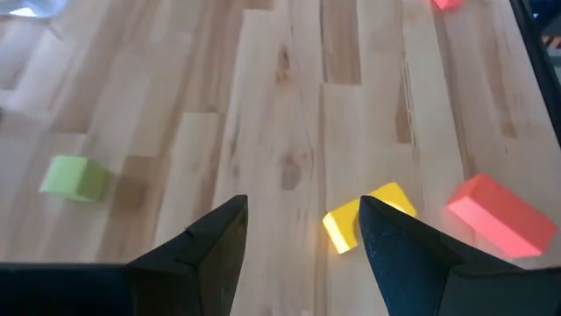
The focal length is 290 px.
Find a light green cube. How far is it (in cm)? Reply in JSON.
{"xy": [74, 181], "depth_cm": 22.2}
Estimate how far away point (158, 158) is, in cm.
26.1
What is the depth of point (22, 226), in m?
0.24
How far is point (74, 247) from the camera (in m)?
0.23
